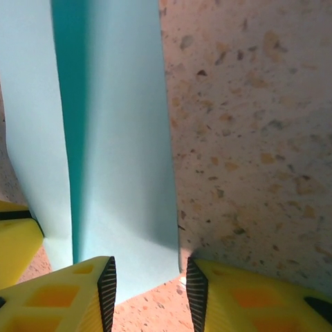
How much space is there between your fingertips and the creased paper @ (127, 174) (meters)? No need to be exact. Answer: 0.03 m
